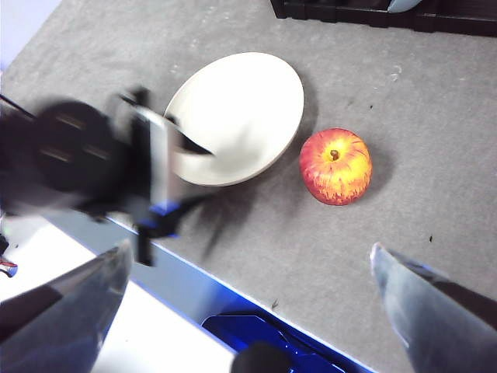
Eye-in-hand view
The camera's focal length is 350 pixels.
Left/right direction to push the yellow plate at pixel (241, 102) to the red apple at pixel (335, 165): right.
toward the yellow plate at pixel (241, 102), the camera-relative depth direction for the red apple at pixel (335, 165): farther
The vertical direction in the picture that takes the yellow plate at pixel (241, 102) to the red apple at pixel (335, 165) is down.
